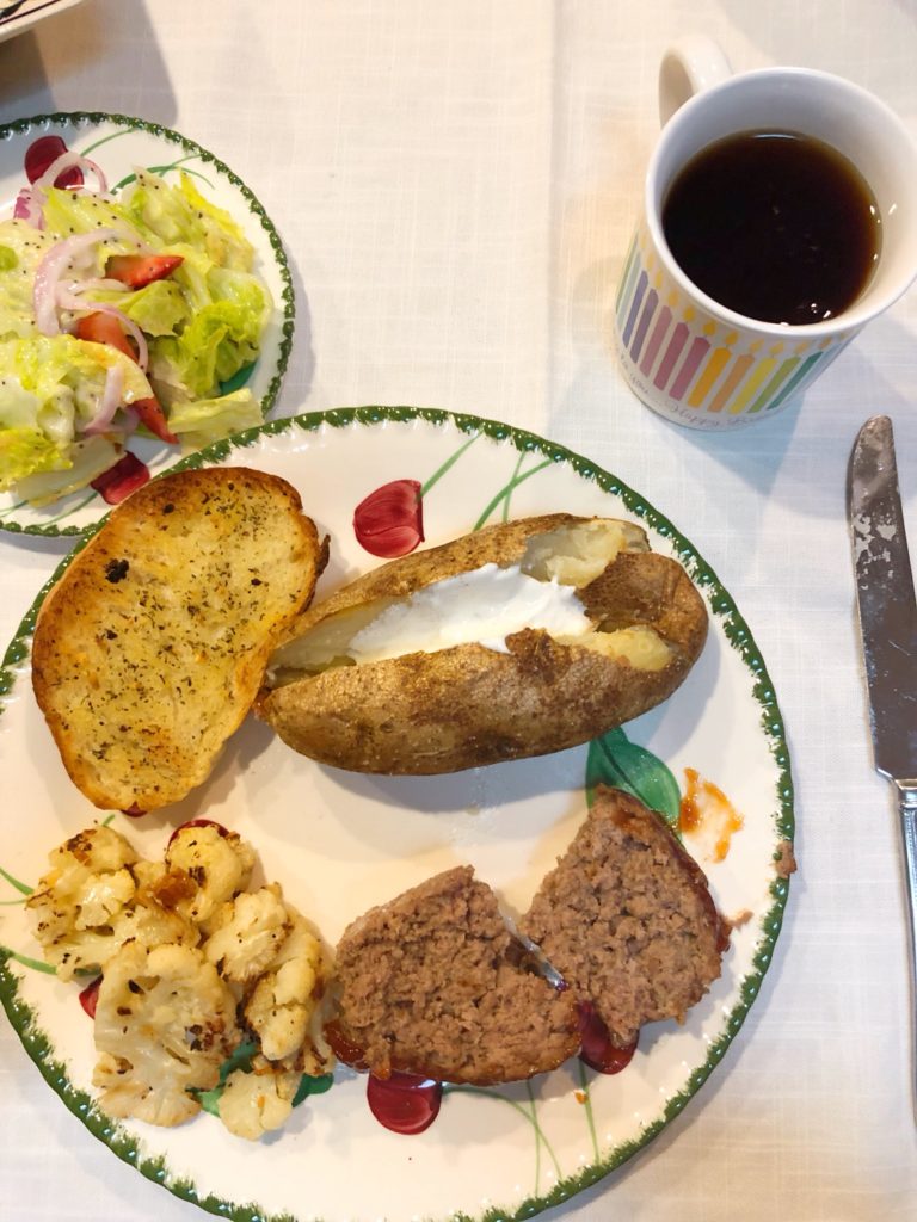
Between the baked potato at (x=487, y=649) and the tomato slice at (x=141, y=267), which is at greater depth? The tomato slice.
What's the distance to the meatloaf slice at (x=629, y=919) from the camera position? About 16.2 inches.
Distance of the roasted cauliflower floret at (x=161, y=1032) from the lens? About 15.5 inches.
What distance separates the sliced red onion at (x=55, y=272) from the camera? About 17.2 inches.
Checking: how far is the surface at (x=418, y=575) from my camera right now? About 15.7 inches.
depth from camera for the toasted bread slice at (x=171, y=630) About 16.6 inches.
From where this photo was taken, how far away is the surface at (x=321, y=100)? About 19.6 inches.
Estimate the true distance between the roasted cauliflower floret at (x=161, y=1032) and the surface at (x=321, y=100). About 14.0 inches.
